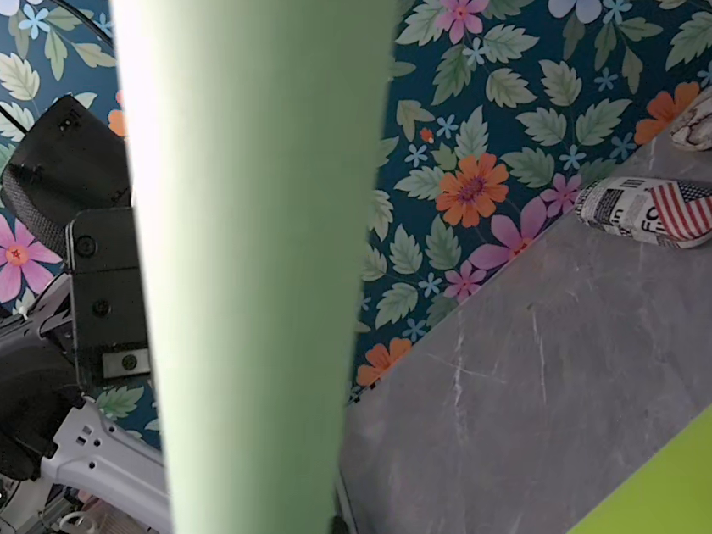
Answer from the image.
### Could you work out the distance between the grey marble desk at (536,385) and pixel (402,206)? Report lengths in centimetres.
My estimate is 28.4 cm.

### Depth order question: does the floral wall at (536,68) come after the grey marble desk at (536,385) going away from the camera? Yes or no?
Yes

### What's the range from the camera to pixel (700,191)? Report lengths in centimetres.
Close to 64.7 cm.

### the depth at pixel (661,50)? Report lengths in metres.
It's about 0.837 m away.

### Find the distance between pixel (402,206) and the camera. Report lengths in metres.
Roughly 0.832 m.

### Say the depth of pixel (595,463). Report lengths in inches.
Depth: 22.3 in.

